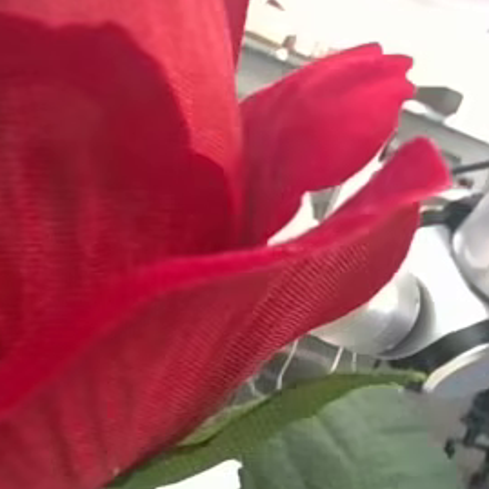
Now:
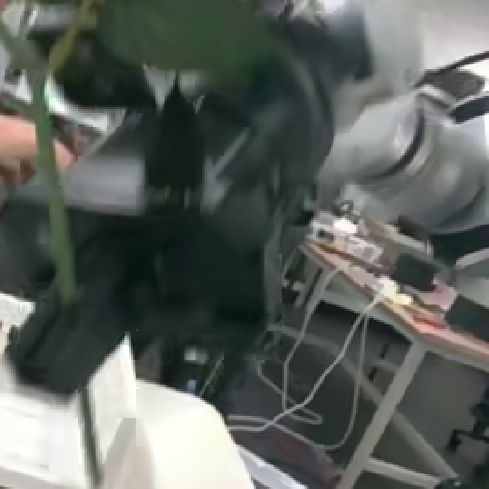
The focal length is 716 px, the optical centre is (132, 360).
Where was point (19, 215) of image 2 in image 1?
moved
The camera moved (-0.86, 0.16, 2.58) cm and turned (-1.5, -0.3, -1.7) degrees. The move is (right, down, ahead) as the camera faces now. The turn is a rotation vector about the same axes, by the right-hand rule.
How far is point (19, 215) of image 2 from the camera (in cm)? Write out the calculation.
Match in image 1: it moved, so can't triangulate
Depth ≈ 28.0 cm
